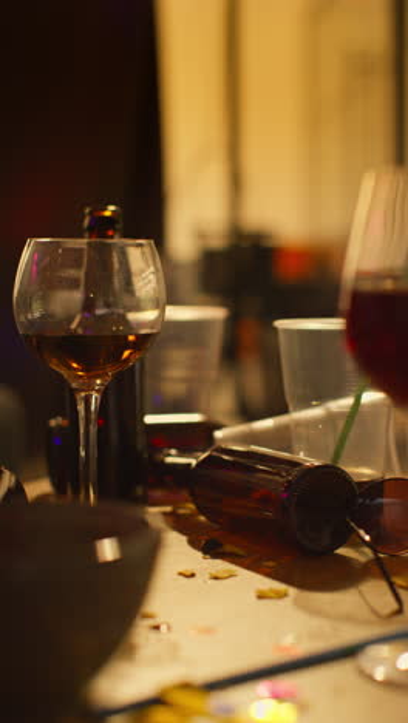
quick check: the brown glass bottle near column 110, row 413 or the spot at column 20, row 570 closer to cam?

the spot at column 20, row 570

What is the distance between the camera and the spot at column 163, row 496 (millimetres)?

1144 millimetres

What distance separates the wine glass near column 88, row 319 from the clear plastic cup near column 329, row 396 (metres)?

0.211 metres

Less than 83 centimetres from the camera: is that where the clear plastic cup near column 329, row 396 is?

no

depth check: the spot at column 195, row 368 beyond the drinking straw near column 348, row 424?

yes

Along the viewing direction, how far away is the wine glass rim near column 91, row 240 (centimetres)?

97.5 centimetres

